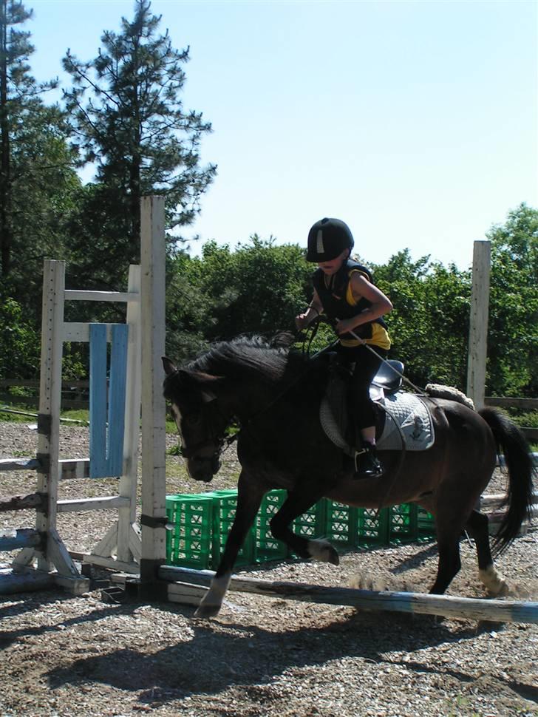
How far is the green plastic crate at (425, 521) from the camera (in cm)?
918.8
